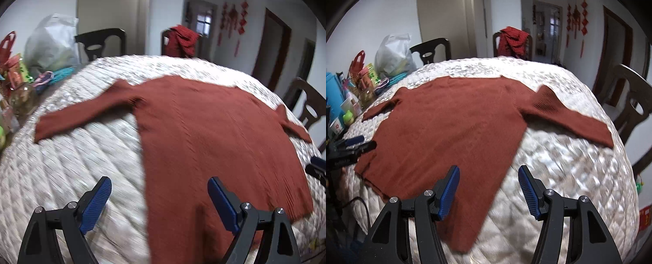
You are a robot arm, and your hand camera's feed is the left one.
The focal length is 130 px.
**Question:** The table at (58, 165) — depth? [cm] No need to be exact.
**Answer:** 14 centimetres

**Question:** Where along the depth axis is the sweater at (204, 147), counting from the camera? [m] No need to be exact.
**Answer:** 0.17 metres

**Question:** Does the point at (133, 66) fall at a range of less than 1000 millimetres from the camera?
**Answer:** yep

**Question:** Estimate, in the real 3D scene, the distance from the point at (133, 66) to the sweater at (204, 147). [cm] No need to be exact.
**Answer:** 41 centimetres

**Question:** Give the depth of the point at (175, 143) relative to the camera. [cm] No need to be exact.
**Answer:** 17 centimetres

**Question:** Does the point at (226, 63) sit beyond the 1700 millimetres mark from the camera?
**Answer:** yep

